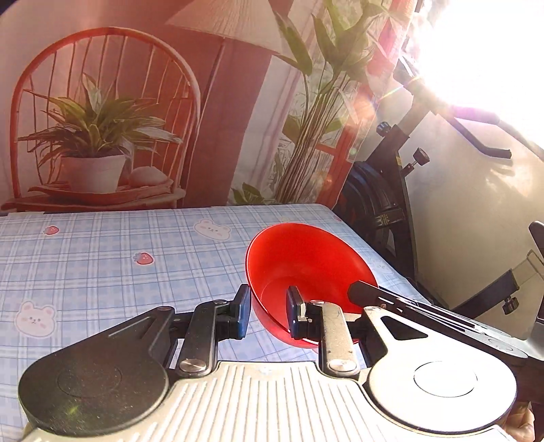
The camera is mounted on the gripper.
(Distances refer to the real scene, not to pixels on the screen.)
| Euclidean pixel (77, 96)–pixel (256, 355) | 462 millimetres |
| Euclidean pixel (62, 251)–pixel (370, 147) | 832 millimetres |
| Euclidean pixel (195, 342)–pixel (466, 362) | 85 millimetres |
